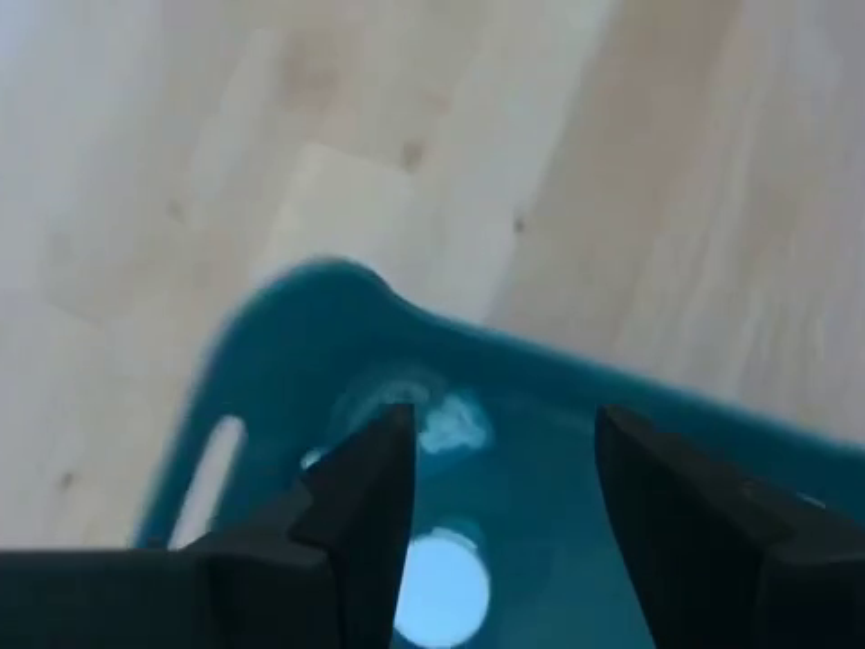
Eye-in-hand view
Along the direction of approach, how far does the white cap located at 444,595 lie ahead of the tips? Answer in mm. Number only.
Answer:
15
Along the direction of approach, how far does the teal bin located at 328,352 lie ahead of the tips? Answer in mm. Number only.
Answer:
70
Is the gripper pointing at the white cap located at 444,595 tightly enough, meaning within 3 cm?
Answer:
nope
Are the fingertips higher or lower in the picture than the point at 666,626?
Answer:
higher
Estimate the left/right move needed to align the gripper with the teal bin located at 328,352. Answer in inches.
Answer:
2 to the left
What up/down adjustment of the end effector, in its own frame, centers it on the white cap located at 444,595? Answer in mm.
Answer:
54 down
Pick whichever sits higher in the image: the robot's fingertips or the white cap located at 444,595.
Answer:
the robot's fingertips
